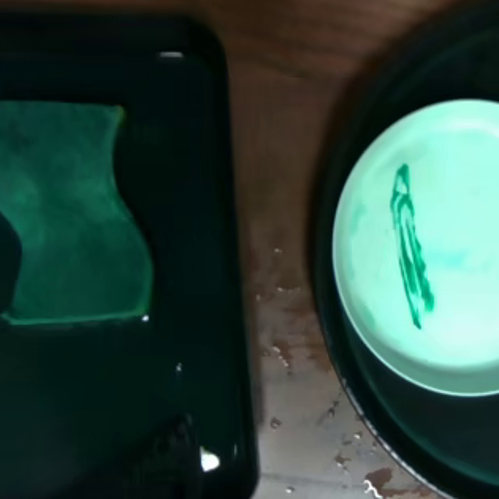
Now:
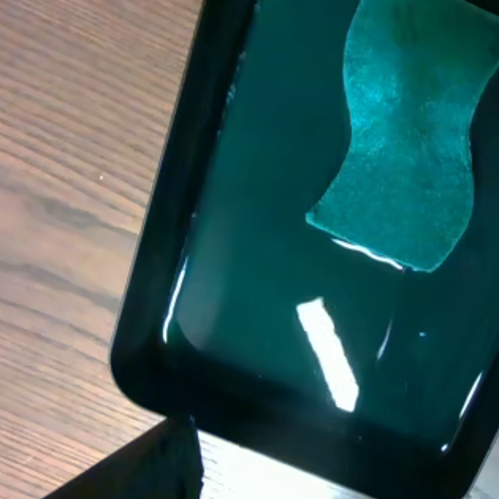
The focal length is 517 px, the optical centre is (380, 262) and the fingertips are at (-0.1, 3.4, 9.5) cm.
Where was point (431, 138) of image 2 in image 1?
[83, 212]
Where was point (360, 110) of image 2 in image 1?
[15, 215]
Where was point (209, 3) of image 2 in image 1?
out of view
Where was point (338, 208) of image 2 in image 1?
[29, 299]
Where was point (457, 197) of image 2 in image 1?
[129, 247]
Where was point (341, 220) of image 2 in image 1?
[37, 307]
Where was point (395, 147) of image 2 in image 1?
[54, 230]
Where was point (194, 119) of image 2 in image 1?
out of view
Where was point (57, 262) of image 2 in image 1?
out of view
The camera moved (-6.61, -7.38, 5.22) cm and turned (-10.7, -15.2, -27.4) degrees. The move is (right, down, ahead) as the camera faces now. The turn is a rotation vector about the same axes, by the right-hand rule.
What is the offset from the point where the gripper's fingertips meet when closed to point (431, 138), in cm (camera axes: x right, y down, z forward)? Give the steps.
Match in image 1: (83, 212)
Lens distortion: small
With the camera's turn undone = (83, 212) rotated by (10.7, 15.2, 27.4) degrees = (303, 28)
Shift in x = 303 - 431 = -128 px
Pixels from centre = 303 - 380 = -77 px
Depth = (focal length * move right - pixels from centre * move ahead) / shift = (517 * (-6.61) - (-77) * 5.22) / (-128) = (-3417.37 - (-401.94)) / (-128) = -3015.43 / (-128) = 23.6 cm
Right of the camera = (x - centre x) * depth / focal length = (431 - 380) * 23.6 / 517 = 2.3 cm
Down from the camera = (y - centre y) * depth / focal length = (138 - 262) * 23.6 / 517 = -5.7 cm
Offset = (right, down, depth) - fingertips = (2.3, -5.7, 23.6) - (-0.1, 3.4, 9.5) = (2.4, -9.1, 14.1) cm
Between the fingers? no
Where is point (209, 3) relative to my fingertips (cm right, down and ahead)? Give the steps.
Match in image 1: out of view, so can't triangulate
Depth ≈ 21.0 cm
Right of the camera = (x - centre x) * depth / focal length = (209 - 380) * 21.0 / 517 = -6.9 cm
Down from the camera = (y - centre y) * depth / focal length = (3 - 262) * 21.0 / 517 = -10.5 cm
Offset = (right, down, depth) - fingertips = (-6.9, -10.5, 21.0) - (-0.1, 3.4, 9.5) = (-6.8, -13.9, 11.5) cm
Between the fingers? no
